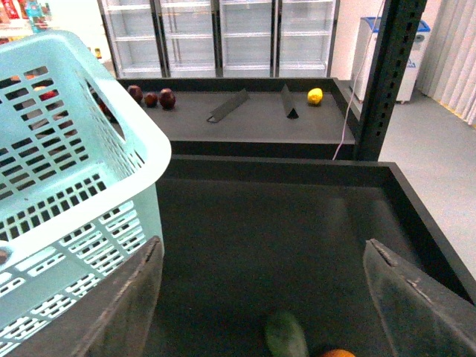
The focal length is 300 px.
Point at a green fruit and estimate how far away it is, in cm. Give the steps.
Position in the image: (285, 334)
Edges: (264, 336), (304, 333)
Size in pixels = √((304 − 264)² + (336 − 333)²) = 40 px
Real size ≈ 6.0 cm
Distance from the camera = focal length × real size / size in pixels = 300 × 6.0 / 40 = 45.0 cm
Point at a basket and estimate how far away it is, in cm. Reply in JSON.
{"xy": [74, 171], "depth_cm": 43.0}
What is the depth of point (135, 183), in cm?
19.5
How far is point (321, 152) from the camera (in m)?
0.902
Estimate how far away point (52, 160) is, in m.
0.400
